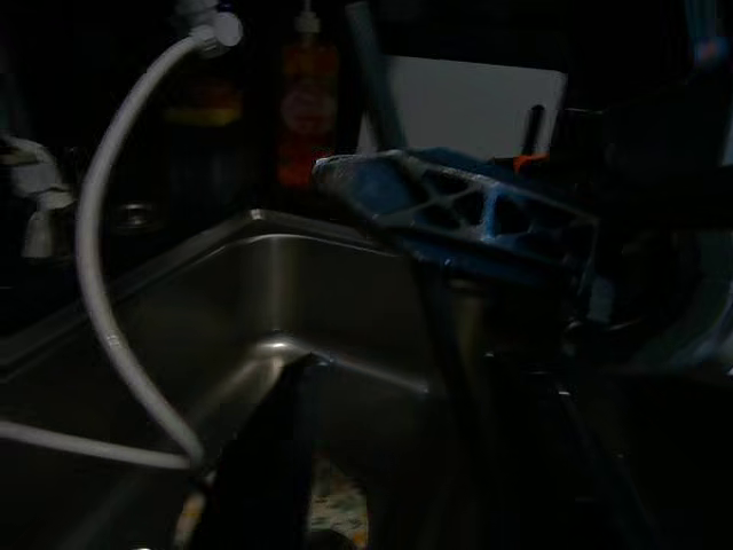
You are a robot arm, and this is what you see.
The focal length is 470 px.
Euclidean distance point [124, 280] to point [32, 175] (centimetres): 11.8
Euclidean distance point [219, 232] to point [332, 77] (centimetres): 25.4
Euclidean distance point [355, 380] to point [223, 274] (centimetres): 22.1
